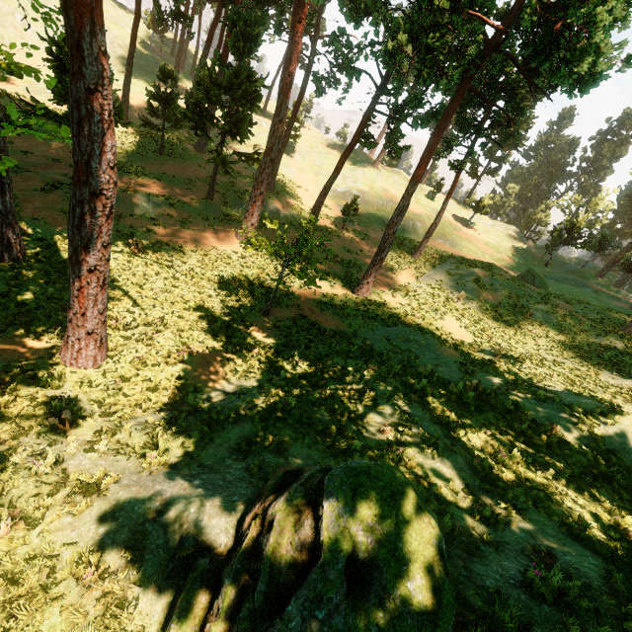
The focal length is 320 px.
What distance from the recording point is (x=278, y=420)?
8586 mm

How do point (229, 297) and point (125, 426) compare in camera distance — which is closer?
point (125, 426)

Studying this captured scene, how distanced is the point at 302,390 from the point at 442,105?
19.0 metres

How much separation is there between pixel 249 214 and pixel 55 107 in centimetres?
2111

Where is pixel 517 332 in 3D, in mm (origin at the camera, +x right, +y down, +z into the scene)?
(13940, 1125, 21812)

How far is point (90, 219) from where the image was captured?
7.85 m

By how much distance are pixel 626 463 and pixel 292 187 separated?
33.2 m

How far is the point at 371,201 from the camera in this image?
41594mm

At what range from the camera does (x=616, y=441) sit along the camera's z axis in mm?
10109

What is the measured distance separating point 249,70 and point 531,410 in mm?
22325

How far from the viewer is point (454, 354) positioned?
15.0m

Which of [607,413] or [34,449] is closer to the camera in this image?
[34,449]

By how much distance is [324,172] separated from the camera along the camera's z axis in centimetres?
4381

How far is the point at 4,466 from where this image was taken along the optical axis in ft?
19.9

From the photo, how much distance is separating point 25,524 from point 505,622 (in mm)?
7628

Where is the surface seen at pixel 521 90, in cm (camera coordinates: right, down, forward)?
(1484, -1627, 2278)

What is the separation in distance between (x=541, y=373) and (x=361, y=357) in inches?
361

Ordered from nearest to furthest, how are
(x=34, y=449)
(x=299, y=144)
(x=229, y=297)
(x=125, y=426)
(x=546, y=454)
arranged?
(x=34, y=449), (x=125, y=426), (x=546, y=454), (x=229, y=297), (x=299, y=144)

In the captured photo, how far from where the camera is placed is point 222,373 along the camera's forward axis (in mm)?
11797

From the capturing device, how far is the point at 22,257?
12.7m

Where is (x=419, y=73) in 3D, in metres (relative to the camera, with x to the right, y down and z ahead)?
(4.78, -11.23, 14.63)

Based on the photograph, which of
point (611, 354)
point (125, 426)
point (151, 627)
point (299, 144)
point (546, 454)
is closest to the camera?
point (151, 627)

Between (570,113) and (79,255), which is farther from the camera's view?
(570,113)
